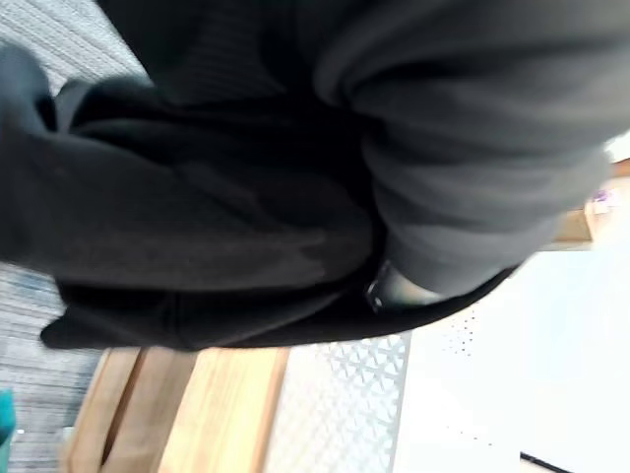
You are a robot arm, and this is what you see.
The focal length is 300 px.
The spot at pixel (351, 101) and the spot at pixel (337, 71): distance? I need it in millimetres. approx 7 millimetres
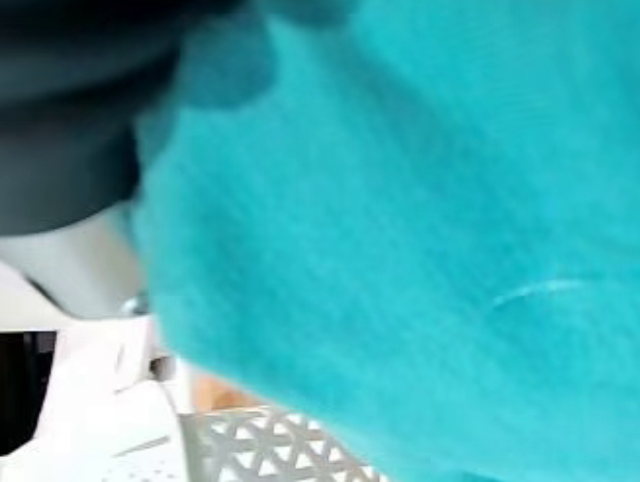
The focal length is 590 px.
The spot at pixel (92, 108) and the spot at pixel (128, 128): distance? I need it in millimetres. approx 5 millimetres
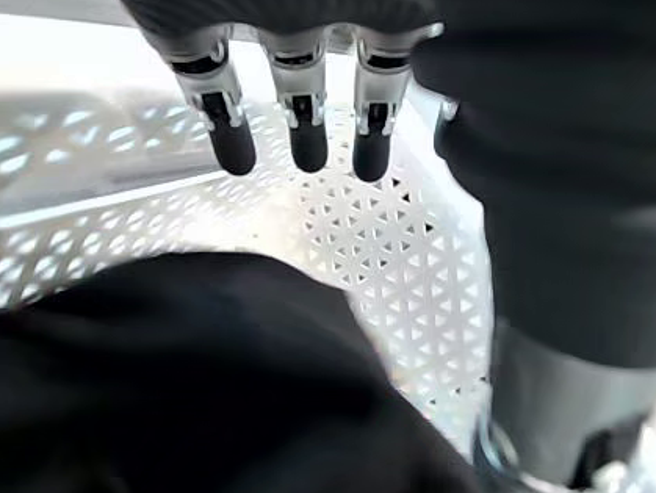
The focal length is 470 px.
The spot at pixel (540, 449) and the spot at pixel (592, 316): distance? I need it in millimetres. approx 66 millimetres
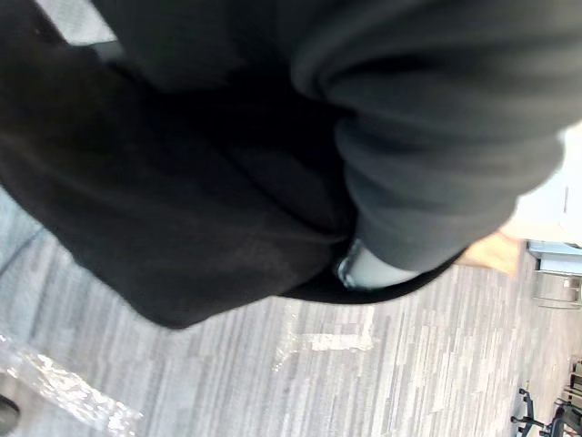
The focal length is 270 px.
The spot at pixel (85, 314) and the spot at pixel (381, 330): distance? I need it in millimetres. approx 970 millimetres
